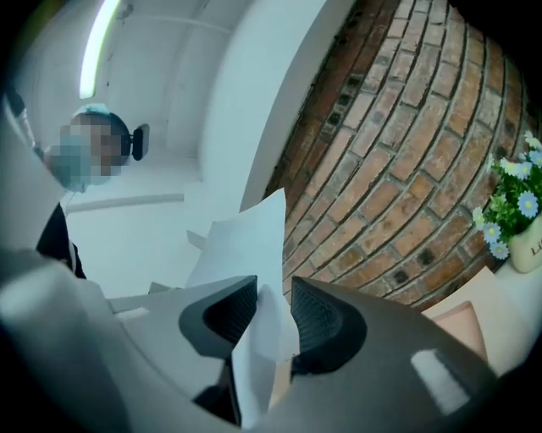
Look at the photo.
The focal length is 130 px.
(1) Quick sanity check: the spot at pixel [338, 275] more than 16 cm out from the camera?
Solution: yes
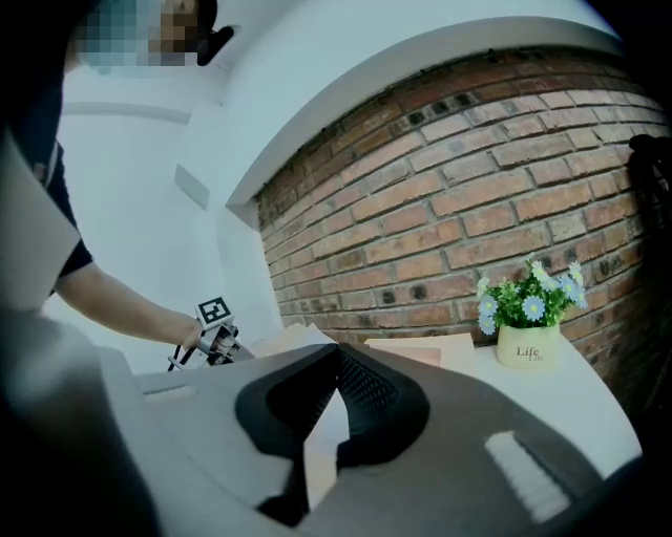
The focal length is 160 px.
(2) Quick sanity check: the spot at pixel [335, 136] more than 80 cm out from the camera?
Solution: no
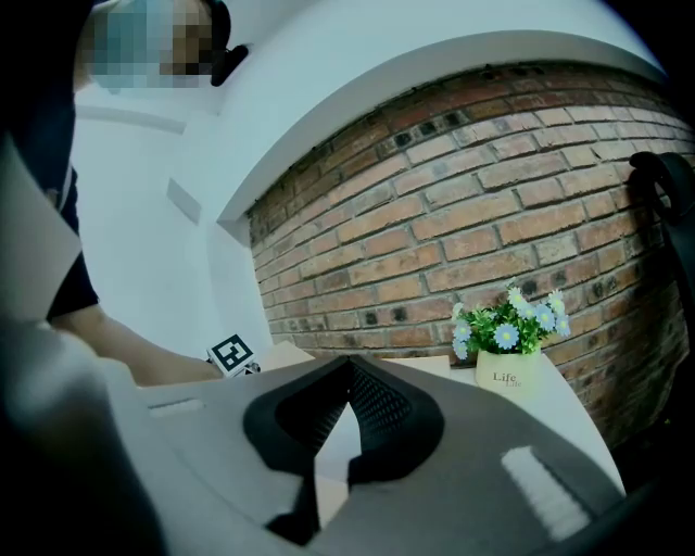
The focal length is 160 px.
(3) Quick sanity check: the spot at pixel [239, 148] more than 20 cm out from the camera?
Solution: yes
